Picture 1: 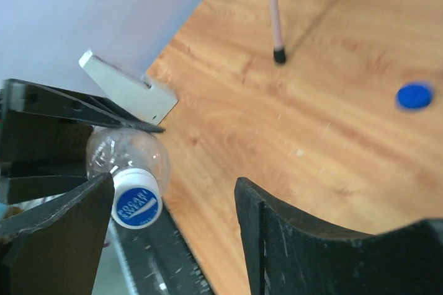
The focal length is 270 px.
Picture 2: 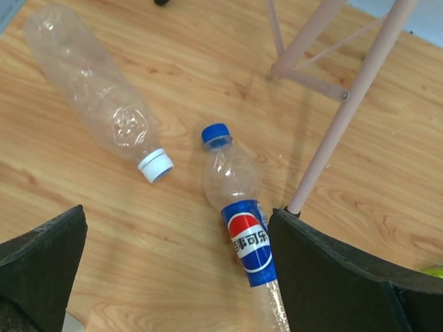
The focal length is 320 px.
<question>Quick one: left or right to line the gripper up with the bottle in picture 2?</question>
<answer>left</answer>
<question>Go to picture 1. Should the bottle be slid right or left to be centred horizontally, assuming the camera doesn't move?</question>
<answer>right</answer>
